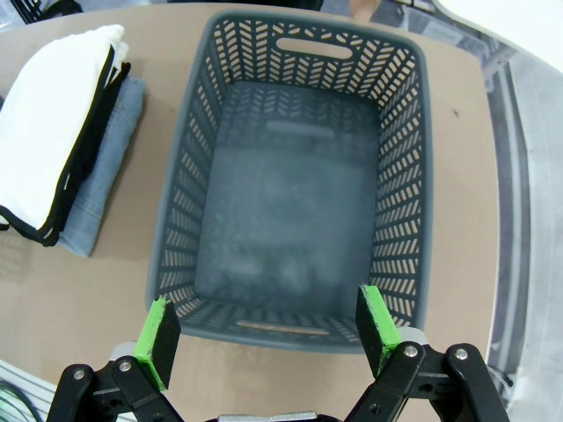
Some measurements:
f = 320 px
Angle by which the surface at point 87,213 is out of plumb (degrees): 46
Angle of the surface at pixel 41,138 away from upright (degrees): 86
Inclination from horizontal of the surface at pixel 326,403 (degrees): 0
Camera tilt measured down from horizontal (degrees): 79
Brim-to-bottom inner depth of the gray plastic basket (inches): 5
